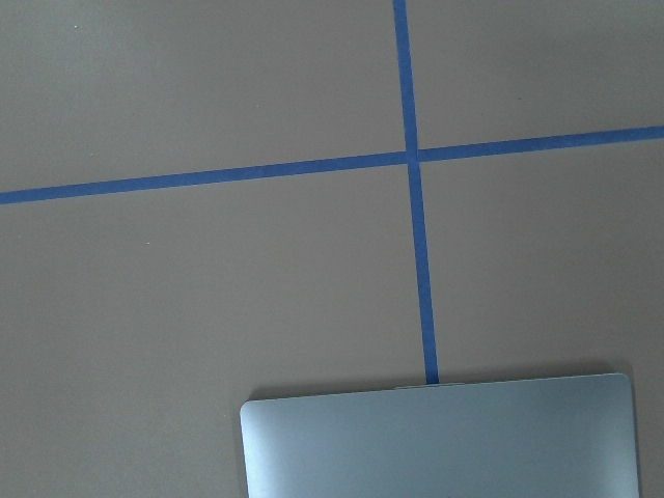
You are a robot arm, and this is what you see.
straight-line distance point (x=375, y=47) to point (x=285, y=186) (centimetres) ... 12.7
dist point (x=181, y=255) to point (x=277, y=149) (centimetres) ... 11.7
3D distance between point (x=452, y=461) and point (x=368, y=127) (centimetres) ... 26.8
